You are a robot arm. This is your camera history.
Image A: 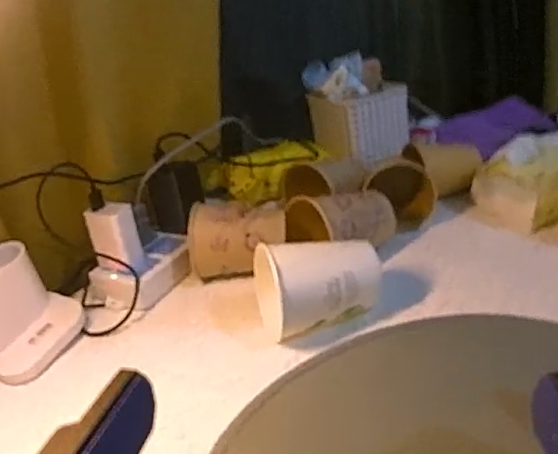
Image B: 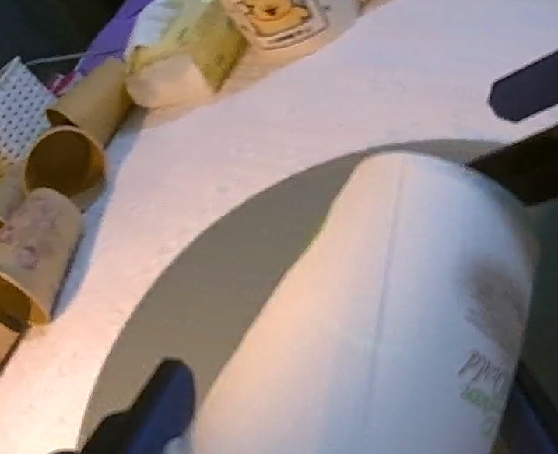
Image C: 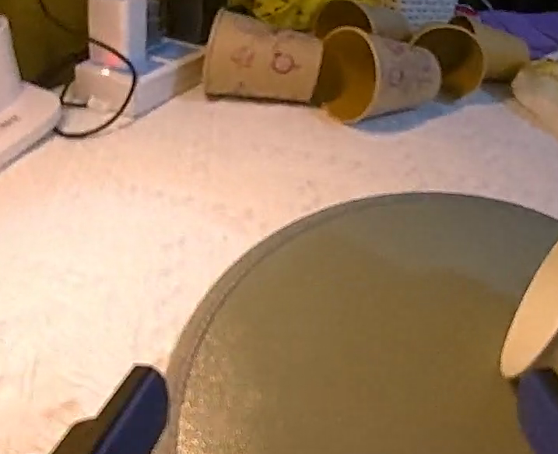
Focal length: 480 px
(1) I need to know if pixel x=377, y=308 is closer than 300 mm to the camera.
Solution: yes
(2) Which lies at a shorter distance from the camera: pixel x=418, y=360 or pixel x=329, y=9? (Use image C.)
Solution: pixel x=418, y=360
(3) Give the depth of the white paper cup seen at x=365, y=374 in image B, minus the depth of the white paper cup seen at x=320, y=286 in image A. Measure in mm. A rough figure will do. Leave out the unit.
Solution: -252
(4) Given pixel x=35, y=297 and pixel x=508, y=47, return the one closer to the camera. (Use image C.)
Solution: pixel x=35, y=297
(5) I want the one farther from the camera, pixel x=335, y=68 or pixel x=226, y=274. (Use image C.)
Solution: pixel x=335, y=68
